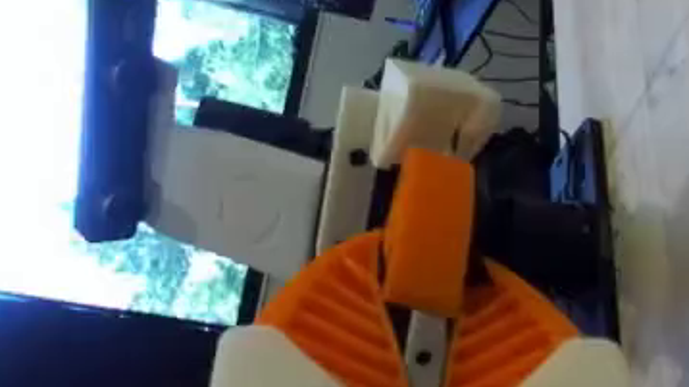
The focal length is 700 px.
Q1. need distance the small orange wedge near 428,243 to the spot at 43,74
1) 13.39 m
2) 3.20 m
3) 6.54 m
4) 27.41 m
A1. 2) 3.20 m

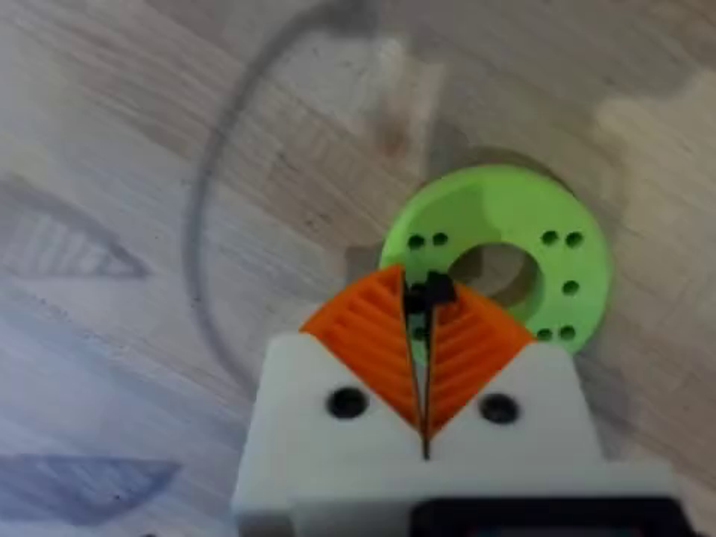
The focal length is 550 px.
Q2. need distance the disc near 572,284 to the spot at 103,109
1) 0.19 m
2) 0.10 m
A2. 1) 0.19 m

